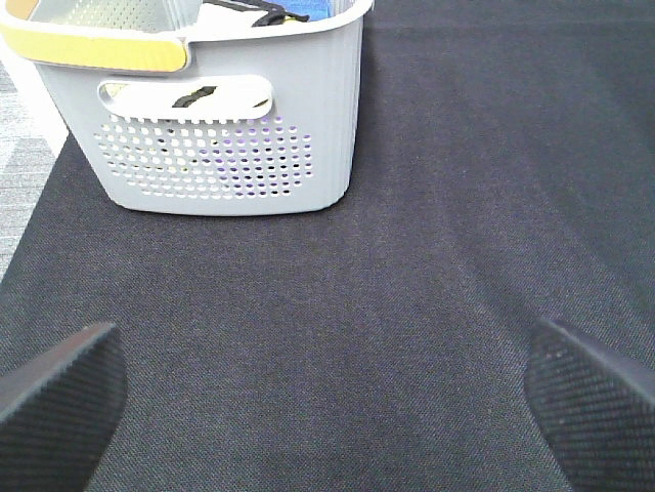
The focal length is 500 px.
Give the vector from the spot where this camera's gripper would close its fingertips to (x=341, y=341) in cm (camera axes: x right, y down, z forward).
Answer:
(1.2, 5.9, 26.6)

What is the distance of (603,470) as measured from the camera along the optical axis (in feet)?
0.31

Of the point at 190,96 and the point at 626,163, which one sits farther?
the point at 626,163

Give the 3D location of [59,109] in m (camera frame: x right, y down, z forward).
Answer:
(-0.196, -0.084, 0.376)

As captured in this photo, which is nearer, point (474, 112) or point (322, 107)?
point (322, 107)

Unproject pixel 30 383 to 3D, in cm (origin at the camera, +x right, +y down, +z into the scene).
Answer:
(-5.0, 2.7, 8.5)

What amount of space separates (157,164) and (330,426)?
0.24 m

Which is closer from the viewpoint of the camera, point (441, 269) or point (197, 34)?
point (197, 34)

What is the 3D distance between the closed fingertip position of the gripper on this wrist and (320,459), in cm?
24.7

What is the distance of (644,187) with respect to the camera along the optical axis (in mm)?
481

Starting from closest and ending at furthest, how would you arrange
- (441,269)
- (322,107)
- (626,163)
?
1. (322,107)
2. (441,269)
3. (626,163)

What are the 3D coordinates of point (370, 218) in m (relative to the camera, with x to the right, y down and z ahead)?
(0.042, -0.004, 0.465)

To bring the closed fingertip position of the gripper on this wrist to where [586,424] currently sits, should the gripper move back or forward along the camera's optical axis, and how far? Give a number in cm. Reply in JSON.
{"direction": "back", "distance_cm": 2.0}

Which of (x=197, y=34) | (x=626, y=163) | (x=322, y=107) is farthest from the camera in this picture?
(x=626, y=163)

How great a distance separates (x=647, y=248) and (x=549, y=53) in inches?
11.93

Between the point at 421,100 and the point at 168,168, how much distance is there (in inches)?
11.94

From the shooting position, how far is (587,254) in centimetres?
43.3

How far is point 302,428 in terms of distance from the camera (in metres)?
0.35

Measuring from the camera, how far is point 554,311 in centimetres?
40.0

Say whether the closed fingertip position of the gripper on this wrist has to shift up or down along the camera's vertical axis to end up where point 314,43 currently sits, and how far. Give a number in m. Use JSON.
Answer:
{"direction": "up", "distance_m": 0.146}

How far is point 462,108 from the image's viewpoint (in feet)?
1.86

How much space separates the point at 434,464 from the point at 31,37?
1.225 feet

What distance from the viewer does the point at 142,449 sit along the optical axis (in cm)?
34.2

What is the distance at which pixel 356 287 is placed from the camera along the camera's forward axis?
0.42m

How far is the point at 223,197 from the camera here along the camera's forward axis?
44.3 centimetres

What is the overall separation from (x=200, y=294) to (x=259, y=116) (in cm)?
15.6

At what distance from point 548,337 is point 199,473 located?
0.941 feet
